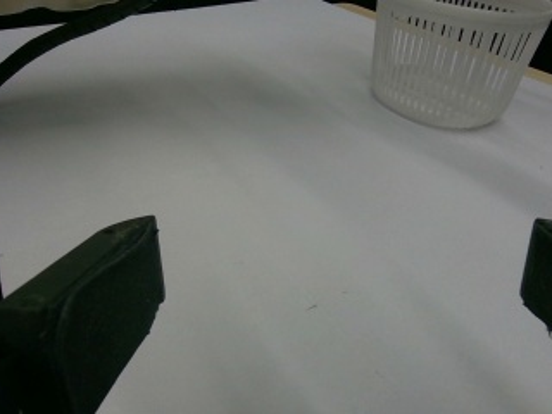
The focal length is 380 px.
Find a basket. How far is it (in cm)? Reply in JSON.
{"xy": [454, 45], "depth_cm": 27.4}
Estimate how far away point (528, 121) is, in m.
0.342
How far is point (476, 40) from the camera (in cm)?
27.1
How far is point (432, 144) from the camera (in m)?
0.305
